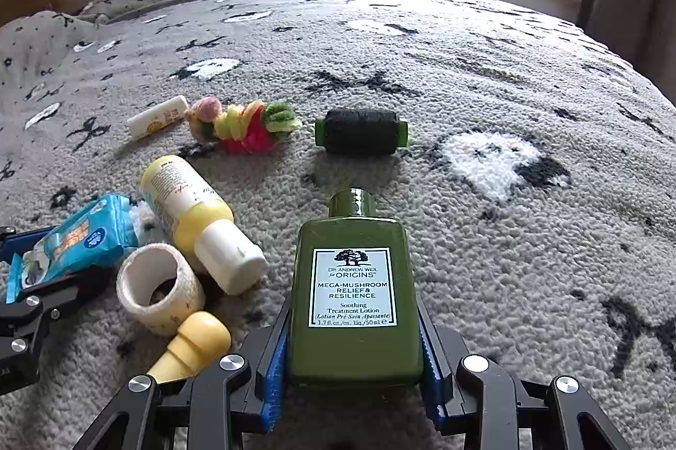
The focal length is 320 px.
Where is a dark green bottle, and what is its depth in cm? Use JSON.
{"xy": [355, 328], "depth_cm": 8.9}
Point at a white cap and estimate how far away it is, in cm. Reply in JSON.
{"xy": [232, 258], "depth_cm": 12.0}
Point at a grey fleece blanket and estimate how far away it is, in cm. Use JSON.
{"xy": [578, 233], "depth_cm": 14.8}
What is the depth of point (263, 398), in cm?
6.9
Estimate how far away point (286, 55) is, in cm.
30.3
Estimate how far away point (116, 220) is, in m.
0.132
